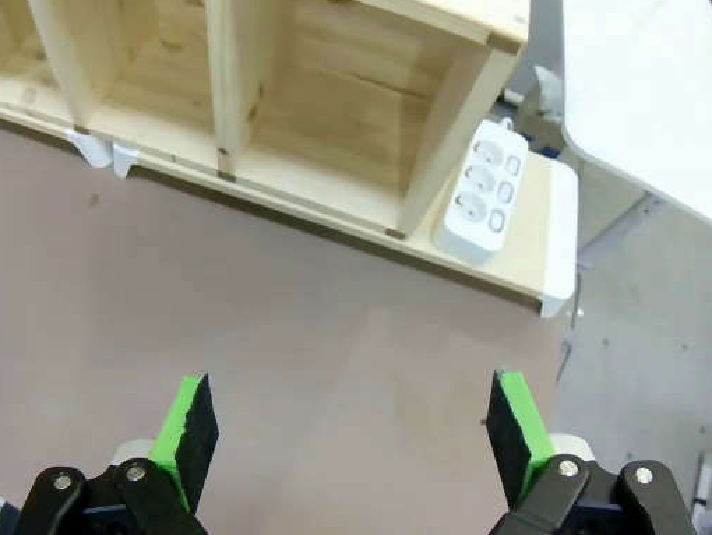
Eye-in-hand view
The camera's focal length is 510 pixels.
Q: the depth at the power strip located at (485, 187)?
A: Approx. 54.0 centimeters
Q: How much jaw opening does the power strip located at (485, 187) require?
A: Approx. 6.8 centimeters
